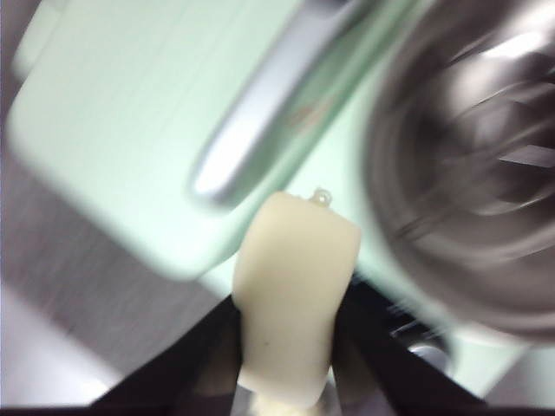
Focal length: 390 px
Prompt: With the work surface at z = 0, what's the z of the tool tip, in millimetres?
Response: roughly 183 millimeters

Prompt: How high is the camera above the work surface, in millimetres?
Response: roughly 301 millimeters

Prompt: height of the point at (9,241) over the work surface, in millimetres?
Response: roughly 0 millimeters

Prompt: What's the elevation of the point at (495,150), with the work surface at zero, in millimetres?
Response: roughly 91 millimeters

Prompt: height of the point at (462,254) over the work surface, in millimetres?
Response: roughly 104 millimeters

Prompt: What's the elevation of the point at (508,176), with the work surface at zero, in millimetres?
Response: roughly 90 millimeters

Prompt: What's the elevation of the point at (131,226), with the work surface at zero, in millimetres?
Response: roughly 86 millimeters

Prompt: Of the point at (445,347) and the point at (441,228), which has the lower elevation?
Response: the point at (445,347)

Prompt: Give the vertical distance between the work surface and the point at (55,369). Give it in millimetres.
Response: roughly 0 millimeters

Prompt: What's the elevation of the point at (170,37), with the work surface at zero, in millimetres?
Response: roughly 94 millimeters

